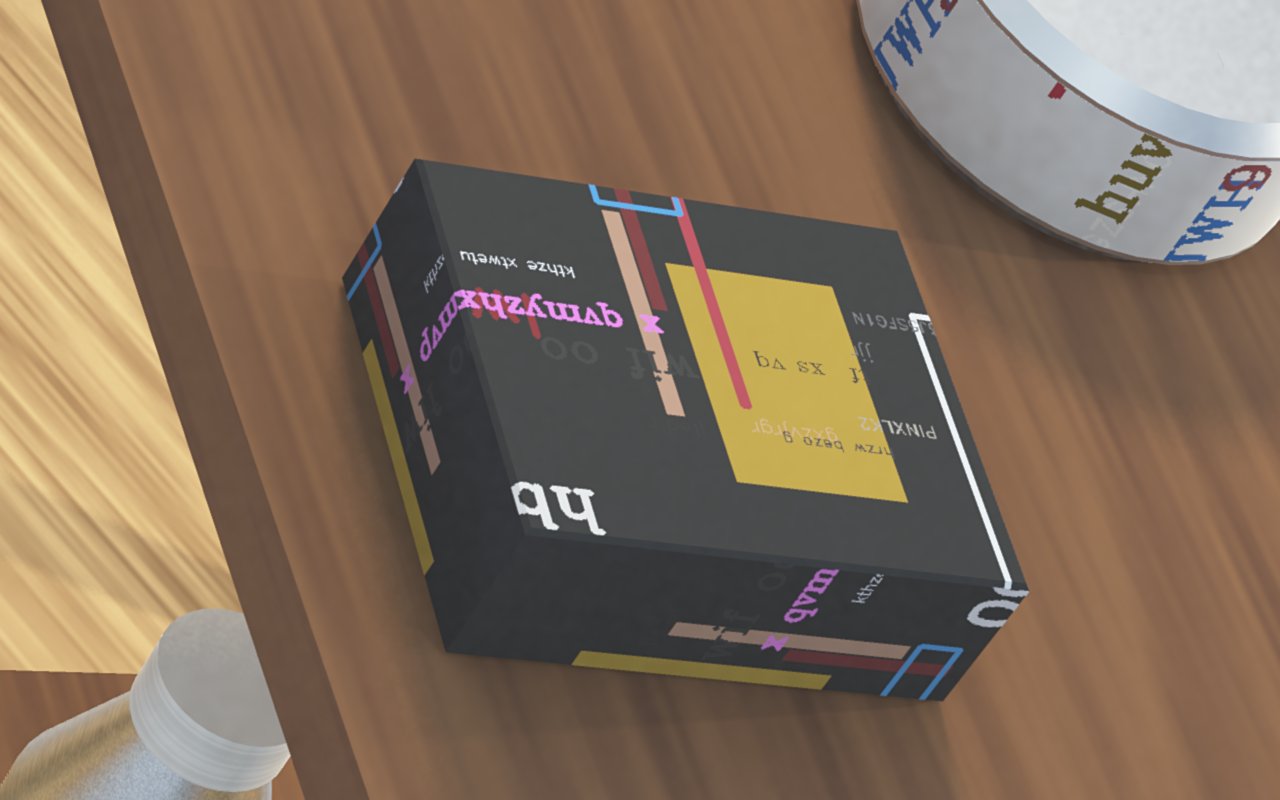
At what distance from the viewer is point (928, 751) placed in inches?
30.31

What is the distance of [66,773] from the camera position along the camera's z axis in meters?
0.905

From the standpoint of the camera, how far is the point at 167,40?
79.9 centimetres

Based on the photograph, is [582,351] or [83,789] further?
[83,789]

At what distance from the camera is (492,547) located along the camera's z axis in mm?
727

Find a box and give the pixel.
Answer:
(676, 437)

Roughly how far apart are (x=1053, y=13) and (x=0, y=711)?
324 mm

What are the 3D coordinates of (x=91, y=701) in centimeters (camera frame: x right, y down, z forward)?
(-11.5, 6.3, 108.2)

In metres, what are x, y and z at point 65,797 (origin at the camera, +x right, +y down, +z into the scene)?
(-0.100, 0.069, 0.903)

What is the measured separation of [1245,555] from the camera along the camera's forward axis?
2.740 ft

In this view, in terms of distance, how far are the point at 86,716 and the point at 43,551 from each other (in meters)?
0.216

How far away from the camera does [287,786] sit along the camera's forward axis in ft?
3.581

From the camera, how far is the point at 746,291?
2.545 feet

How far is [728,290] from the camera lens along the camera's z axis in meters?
0.774

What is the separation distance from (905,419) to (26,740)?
1.131 ft

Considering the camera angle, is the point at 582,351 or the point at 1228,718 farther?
the point at 1228,718

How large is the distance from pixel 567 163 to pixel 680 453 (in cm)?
9.3

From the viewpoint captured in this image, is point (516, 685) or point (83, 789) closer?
point (516, 685)
